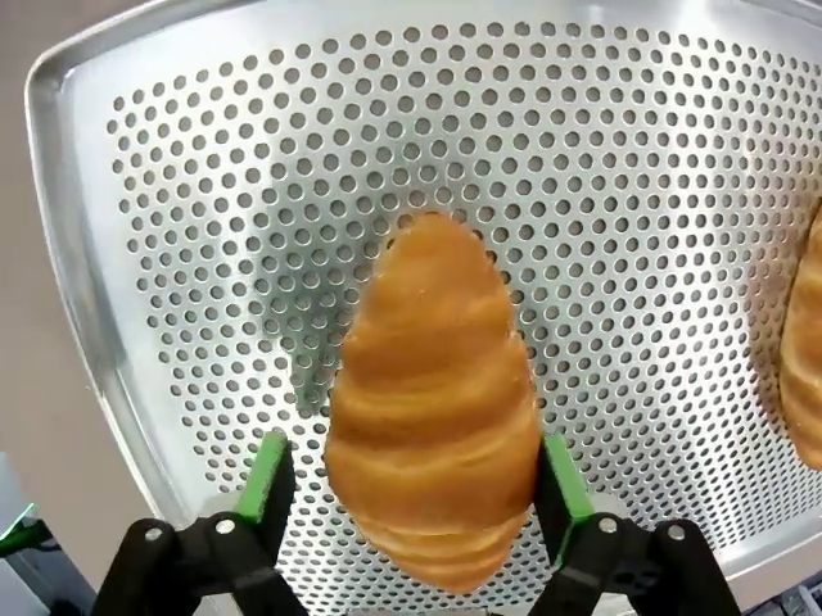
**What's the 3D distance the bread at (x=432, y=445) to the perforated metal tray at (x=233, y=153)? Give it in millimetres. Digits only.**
104

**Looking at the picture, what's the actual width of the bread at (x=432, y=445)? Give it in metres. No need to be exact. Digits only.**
0.06

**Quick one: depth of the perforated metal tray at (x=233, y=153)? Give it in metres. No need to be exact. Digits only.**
0.13

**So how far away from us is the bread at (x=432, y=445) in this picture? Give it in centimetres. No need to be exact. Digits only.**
12

